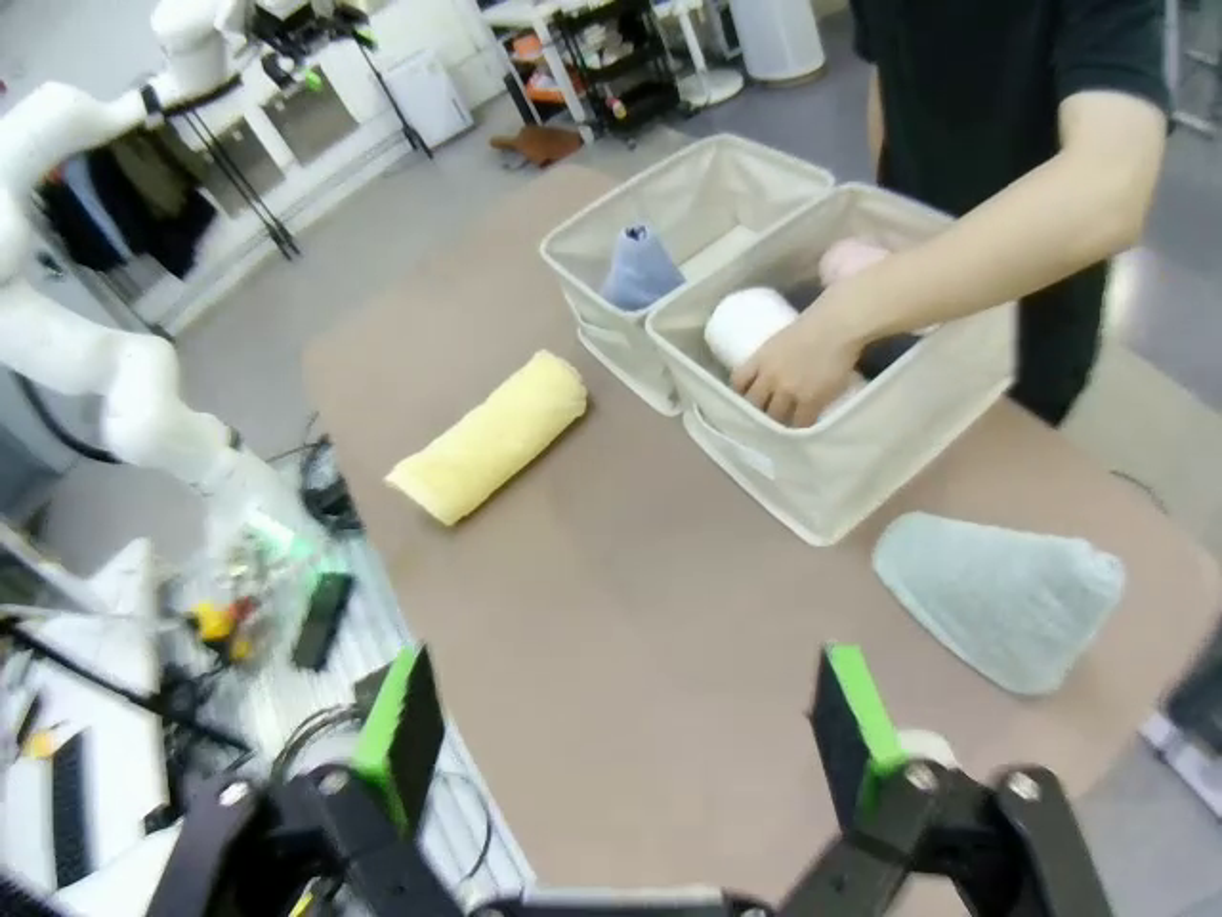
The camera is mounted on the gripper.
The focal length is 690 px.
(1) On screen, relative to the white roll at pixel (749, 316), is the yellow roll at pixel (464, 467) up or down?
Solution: down
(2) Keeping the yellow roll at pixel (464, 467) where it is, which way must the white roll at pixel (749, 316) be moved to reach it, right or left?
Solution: left
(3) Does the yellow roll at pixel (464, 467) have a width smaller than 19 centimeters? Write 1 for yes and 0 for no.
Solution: 1
